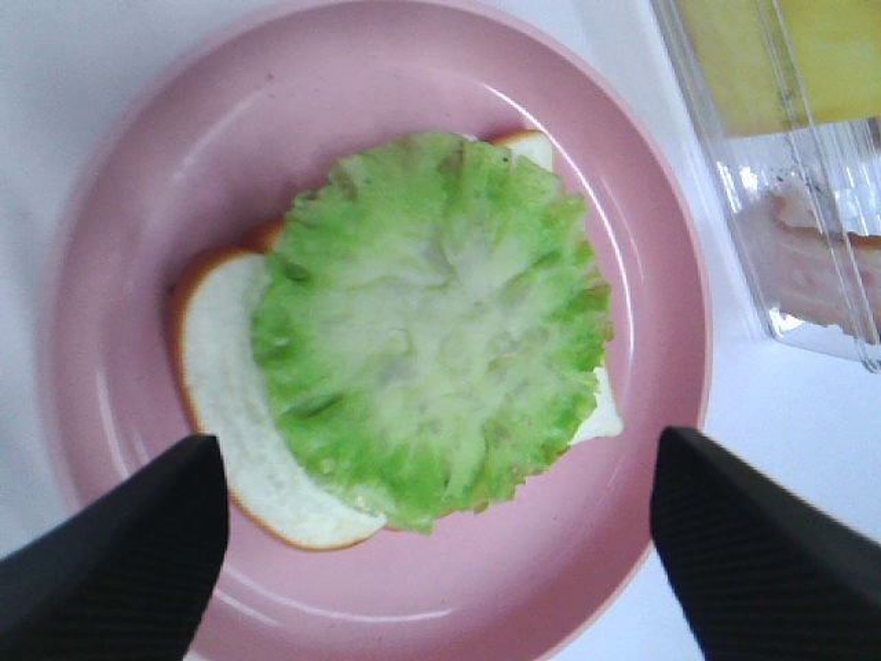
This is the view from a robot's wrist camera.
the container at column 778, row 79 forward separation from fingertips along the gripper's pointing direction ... 14 cm
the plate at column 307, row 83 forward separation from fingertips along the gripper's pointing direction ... 10 cm
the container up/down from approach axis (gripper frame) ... Up 6 cm
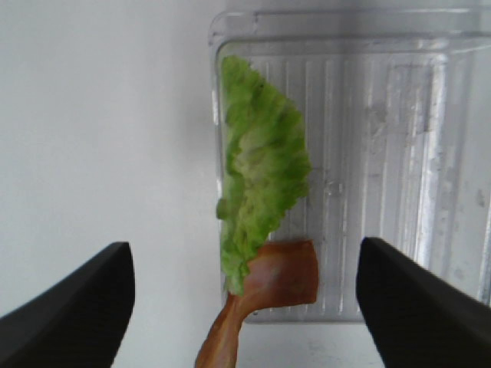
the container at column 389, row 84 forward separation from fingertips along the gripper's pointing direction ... 11 cm
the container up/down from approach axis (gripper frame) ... Up 4 cm
